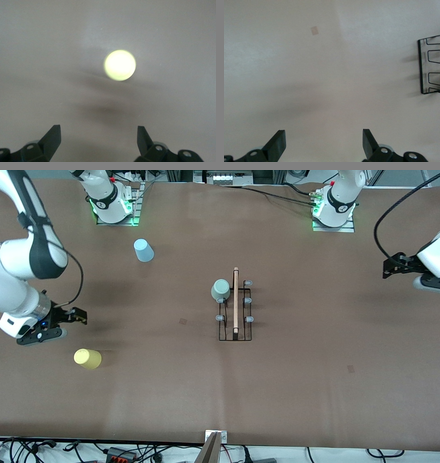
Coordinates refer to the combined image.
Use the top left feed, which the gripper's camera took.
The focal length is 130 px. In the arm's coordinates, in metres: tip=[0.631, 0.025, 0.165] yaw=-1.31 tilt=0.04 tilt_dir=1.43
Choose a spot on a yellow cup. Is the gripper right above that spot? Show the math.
Yellow cup: at (119, 65)
Going straight down, the gripper lands at: (106, 98)
Error right in the image ≈ 0.030 m
Error up in the image ≈ 0.081 m
Image right, in the arm's axes = (cos(yaw), sin(yaw)) = (cos(-1.31), sin(-1.31)) = (0.258, -0.966)
Image up, in the arm's axes = (-sin(yaw), cos(yaw)) = (0.966, 0.258)
Move = error right × image right + error up × image up = 0.030 × (0.258, -0.966) + 0.081 × (0.966, 0.258) = (0.086, -0.008) m
Target = tip + move = (0.631, 0.025) + (0.086, -0.008) = (0.717, 0.017) m
Distance to move = √(0.086² + (-0.008)²) = 0.086 m
Lined up (within 0.02 m)? 0.086 ≥ 0.02, so no
